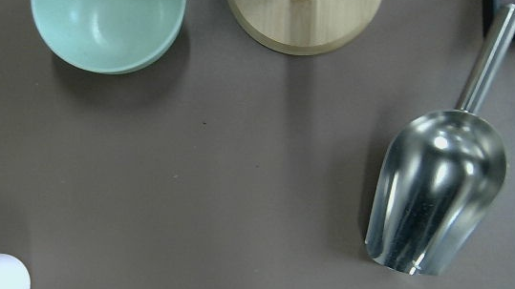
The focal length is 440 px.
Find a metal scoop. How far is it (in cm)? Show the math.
Position in the image: (441, 178)
Opposite edges: (420, 117), (506, 169)
Apparent size = √((506 − 420)² + (169 − 117)²) = 100 px
Actual size ≈ 8.0 cm
Distance from the camera = focal length × actual size / apparent size = 440 × 8.0 / 100 = 35.2 cm
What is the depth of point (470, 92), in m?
0.369
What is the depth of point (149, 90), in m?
0.425
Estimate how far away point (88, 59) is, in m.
0.392
